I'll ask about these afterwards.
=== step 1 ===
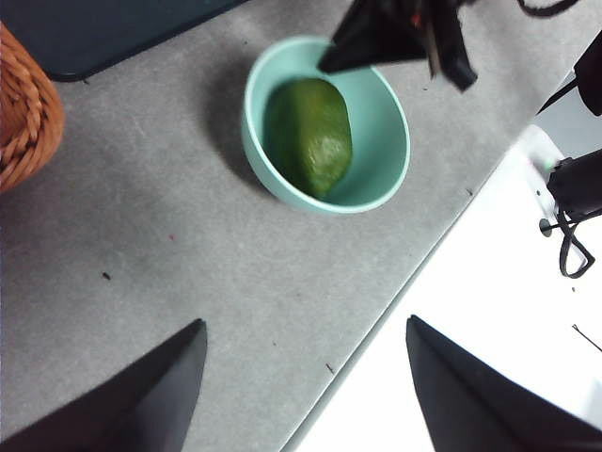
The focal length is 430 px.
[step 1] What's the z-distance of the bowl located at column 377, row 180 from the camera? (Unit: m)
0.316 metres

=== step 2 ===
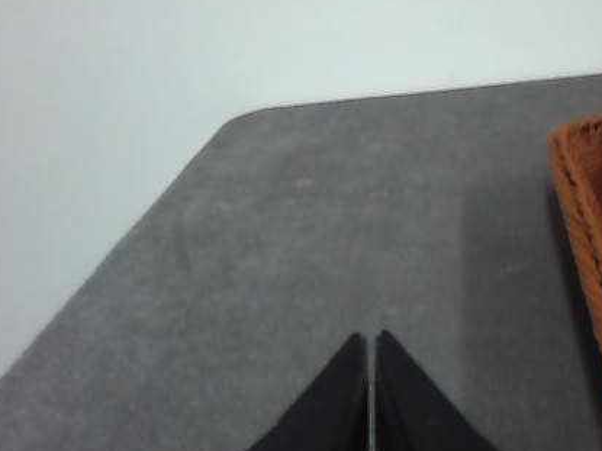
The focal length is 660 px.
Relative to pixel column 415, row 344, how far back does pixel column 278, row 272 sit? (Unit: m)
0.097 metres

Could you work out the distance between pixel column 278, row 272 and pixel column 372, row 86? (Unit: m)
0.349 metres

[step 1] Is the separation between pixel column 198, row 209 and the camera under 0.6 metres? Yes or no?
yes

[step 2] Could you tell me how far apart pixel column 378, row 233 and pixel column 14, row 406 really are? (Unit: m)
0.250 metres

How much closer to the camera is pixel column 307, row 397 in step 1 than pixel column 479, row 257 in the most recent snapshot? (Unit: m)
0.134 metres

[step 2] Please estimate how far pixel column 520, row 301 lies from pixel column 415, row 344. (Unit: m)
0.068 metres

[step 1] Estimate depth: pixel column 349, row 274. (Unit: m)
0.329 metres

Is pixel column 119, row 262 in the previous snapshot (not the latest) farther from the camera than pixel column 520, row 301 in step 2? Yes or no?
no

